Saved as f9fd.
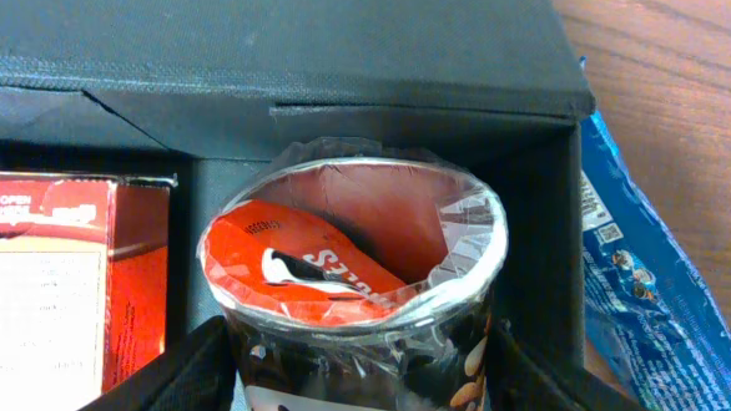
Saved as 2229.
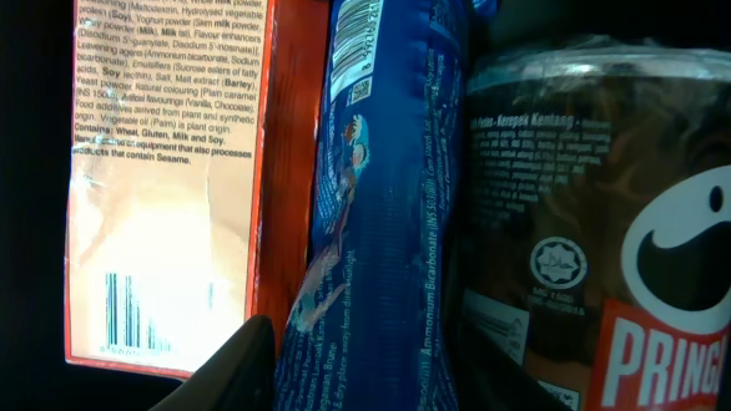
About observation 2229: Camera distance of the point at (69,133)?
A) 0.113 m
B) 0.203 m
A)
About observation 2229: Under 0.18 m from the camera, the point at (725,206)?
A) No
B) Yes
B)
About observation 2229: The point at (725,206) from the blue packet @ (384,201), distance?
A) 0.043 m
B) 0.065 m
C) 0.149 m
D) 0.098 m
B)
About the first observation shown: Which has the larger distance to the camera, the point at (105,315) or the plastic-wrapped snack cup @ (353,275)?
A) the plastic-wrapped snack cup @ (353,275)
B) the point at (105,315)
B)
